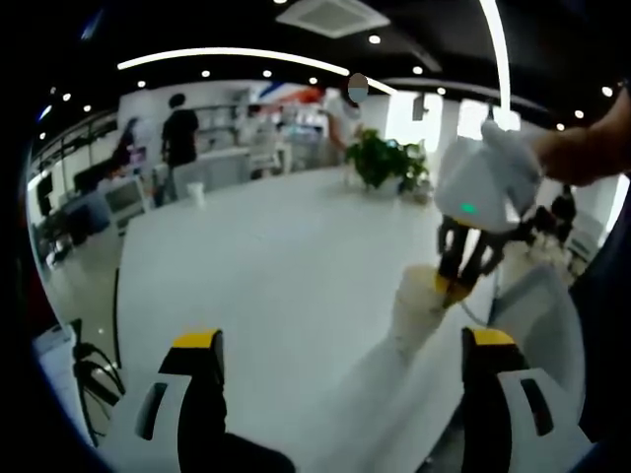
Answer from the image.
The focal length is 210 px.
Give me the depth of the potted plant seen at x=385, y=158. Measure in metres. 0.776 m.
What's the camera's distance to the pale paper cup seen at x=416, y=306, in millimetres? 225 mm.
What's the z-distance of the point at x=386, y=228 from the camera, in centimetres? 65.8 cm.
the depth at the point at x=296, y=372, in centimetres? 24.8 cm.
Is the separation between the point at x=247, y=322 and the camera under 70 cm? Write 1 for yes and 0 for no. 1
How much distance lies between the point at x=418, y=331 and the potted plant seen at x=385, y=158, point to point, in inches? 27.9 in.
